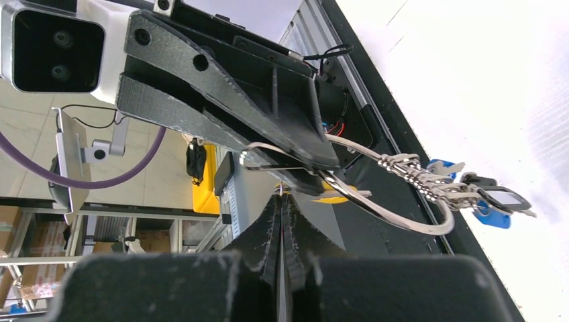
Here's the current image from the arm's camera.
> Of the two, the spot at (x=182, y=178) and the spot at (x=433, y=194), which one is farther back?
spot at (x=182, y=178)
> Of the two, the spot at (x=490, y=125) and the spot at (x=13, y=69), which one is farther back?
spot at (x=490, y=125)
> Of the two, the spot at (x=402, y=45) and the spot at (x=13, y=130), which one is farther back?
spot at (x=13, y=130)
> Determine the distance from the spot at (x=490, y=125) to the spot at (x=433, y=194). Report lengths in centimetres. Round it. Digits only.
17
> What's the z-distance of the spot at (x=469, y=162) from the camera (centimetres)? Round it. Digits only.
28
